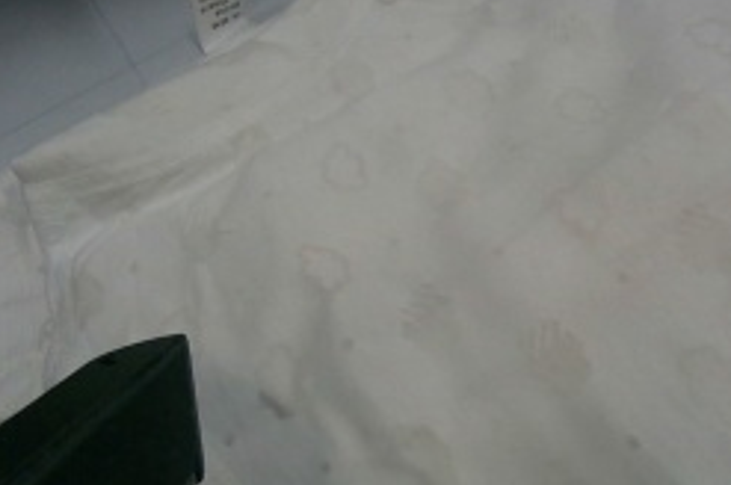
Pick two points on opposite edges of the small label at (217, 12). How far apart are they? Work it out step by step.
Real size ≈ 2.0 cm
Opposite edges: (192, 17), (245, 7)
Size in the image = √((245 − 192)² + (17 − 7)²) = 54 px
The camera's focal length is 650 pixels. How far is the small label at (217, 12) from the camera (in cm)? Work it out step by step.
Distance from the camera = focal length × real size / size in the image = 650 × 2.0 / 54 = 24.1 cm
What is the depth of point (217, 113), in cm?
21.2
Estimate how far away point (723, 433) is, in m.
0.154
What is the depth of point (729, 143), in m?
0.183
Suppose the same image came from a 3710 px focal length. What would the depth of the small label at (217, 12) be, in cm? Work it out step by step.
Distance from the camera = focal length × real size / size in the image = 3710 × 2.0 / 54 = 137.4 cm
